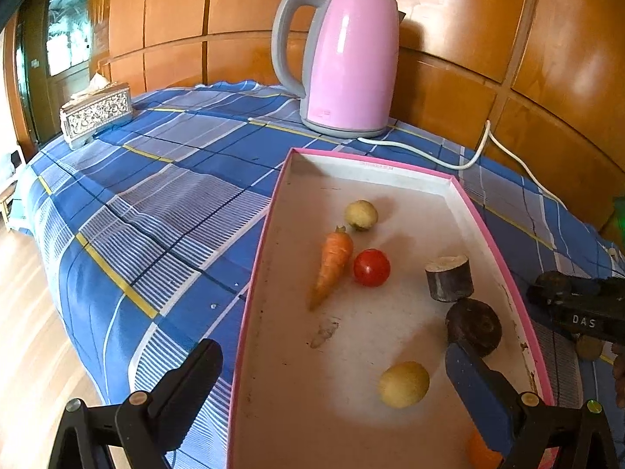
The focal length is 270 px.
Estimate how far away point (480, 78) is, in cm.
36.7
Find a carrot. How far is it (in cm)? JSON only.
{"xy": [336, 251], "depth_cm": 18.4}
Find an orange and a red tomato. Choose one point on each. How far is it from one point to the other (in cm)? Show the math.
Orange: at (484, 458), depth ≈ 9.6 cm
Red tomato: at (373, 267), depth ≈ 17.7 cm
Gap in the image plane ≈ 11.4 cm
Depth gap = 17.7 - 9.6 = 8.1 cm
Distance = √(gap in the image plane² + depth gap²) = √(11.4² + 8.1²) = 14.0 cm
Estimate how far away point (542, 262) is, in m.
0.266
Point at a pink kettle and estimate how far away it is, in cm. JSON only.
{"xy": [351, 52], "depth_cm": 27.9}
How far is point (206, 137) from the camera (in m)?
0.341
